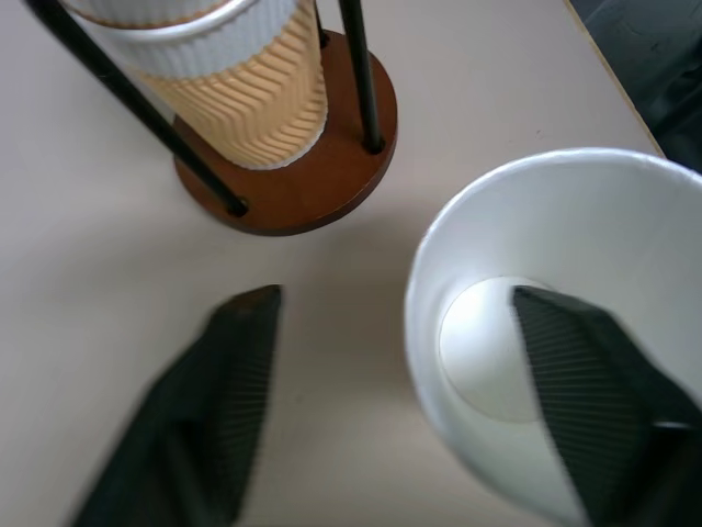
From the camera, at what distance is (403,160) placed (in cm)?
20.4

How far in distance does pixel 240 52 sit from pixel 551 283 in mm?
124

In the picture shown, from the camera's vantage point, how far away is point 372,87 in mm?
144

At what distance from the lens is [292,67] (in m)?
0.136

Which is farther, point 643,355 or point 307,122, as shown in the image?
point 307,122

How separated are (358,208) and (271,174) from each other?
0.042 metres

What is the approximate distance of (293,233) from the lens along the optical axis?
0.649ft

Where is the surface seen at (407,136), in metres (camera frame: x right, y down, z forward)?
(0.027, -0.062, 0.206)

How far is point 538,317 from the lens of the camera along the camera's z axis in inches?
3.67

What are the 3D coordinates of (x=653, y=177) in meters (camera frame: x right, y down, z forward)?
(0.070, -0.021, 0.098)

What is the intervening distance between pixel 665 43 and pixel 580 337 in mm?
372

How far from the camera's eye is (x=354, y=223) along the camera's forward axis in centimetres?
20.0

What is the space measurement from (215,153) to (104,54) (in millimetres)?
95

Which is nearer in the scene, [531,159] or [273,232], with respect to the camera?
[531,159]

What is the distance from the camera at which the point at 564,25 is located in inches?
8.37

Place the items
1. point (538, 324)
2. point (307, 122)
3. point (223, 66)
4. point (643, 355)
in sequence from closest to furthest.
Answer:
point (643, 355)
point (538, 324)
point (223, 66)
point (307, 122)

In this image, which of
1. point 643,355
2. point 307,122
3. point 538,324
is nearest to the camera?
point 643,355

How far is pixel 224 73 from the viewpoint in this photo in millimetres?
121

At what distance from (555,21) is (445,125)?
0.081m

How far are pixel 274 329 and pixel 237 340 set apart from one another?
0.083 ft

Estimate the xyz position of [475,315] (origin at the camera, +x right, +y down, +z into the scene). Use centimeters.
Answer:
(4.5, 1.8, 15.7)

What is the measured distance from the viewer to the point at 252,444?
8.2 cm

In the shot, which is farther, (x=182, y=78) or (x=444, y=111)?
(x=444, y=111)
